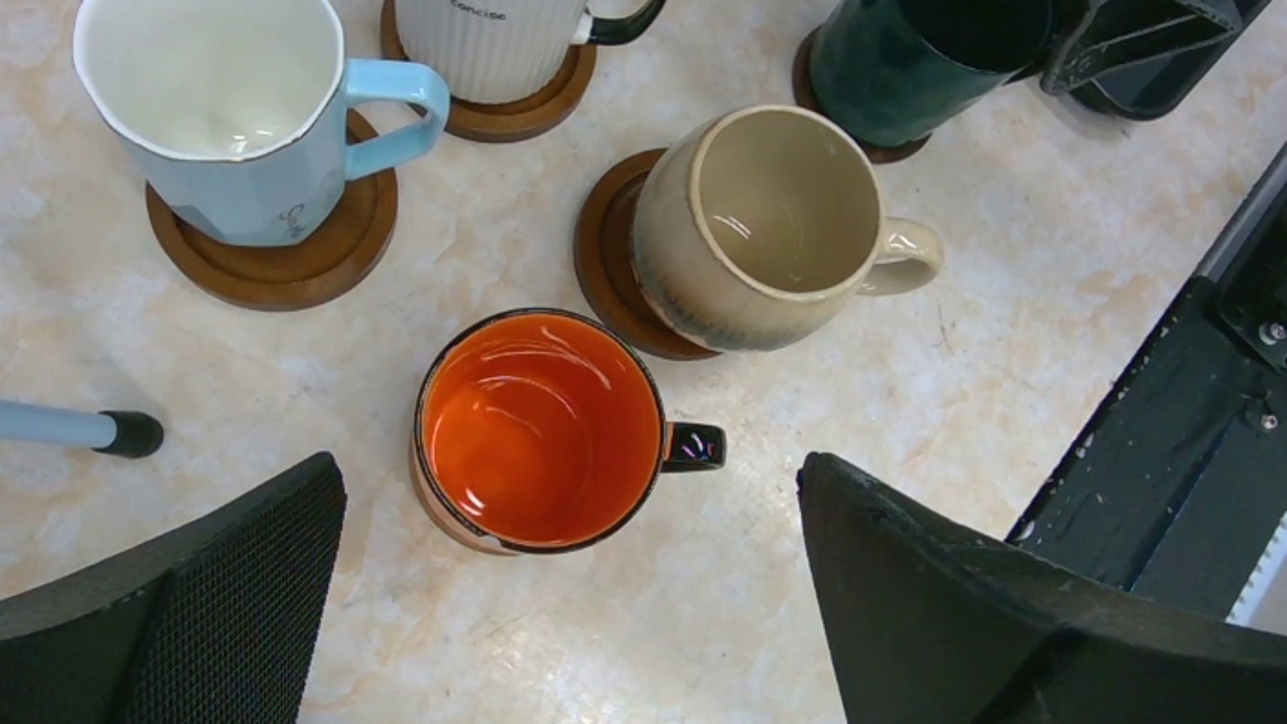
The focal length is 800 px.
Tell me the distance between the camera and the orange mug at [549, 444]. Use centimeters. Answer in a sentence. Answer: From where the picture was taken, the orange mug at [549, 444] is about 35.7 cm away.
Does the beige mug at [770, 239] measure wider than 5.9 cm across? Answer: Yep.
distance the dark green mug at [895, 33] and the orange mug at [549, 444]
Use centimeters. Answer in a sentence. Answer: Measured in 3D, the distance from the dark green mug at [895, 33] to the orange mug at [549, 444] is 24.5 cm.
